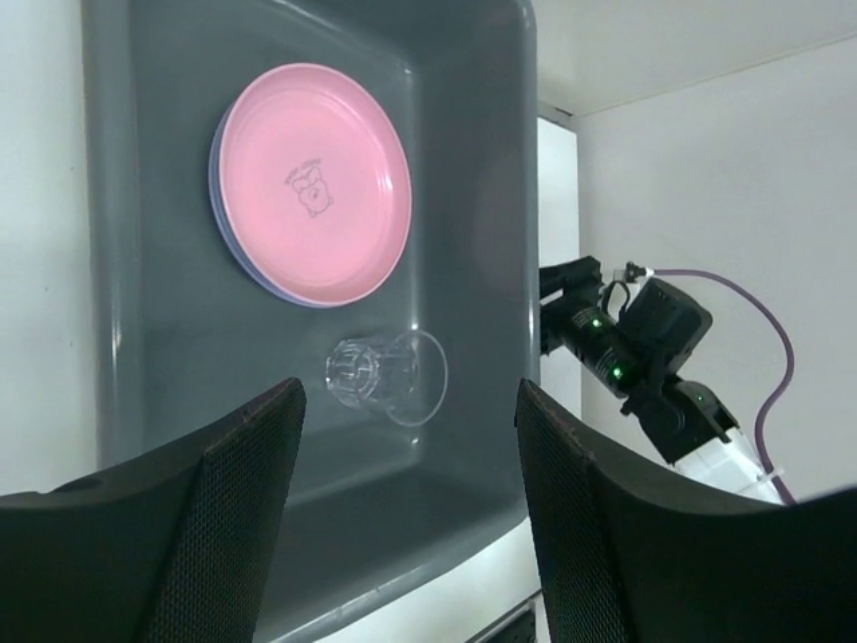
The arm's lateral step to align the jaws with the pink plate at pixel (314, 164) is 9.6 centimetres left.
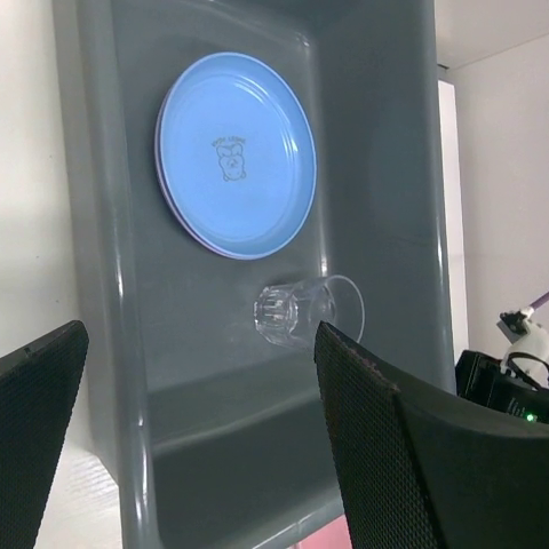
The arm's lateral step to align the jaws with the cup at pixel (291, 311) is 9.0 centimetres right.
